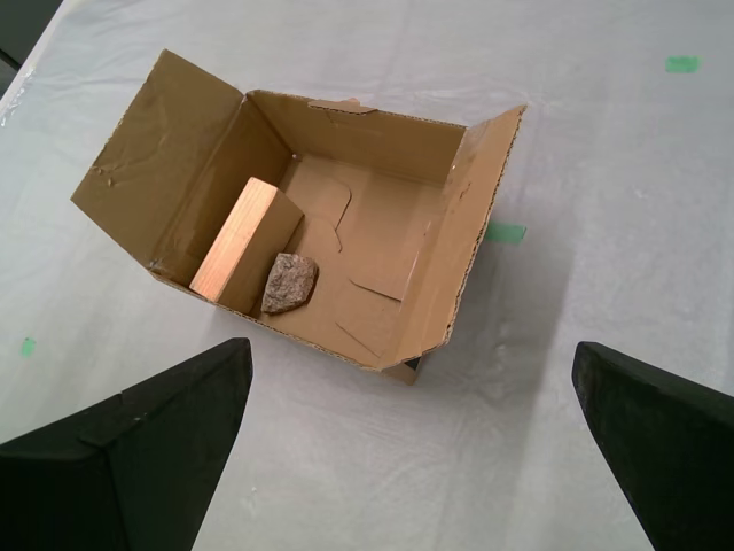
Input: From the spot at (293, 385), how far is the spot at (570, 157) (cm)? Number only.
Output: 34.6
Input: Which is the more distant of the spot at (538, 77) and the spot at (155, 495)?
Output: spot at (538, 77)
Input: Work out whether the spot at (602, 361) or the spot at (293, 385) is the more distant one.
Output: spot at (293, 385)
Input: Tell me the distance between the camera and the spot at (84, 149). (in cm) Number only.
Output: 64.8
Input: is the spot at (232, 330) further away than 30 cm from cam
Output: Yes
Input: What's the distance between the spot at (84, 149) and the spot at (538, 77) (cm)? Number only.
Output: 62.5
Input: Estimate the real-world distance between the spot at (155, 495) and the spot at (602, 361). (in cm) Number only.
Output: 8.7
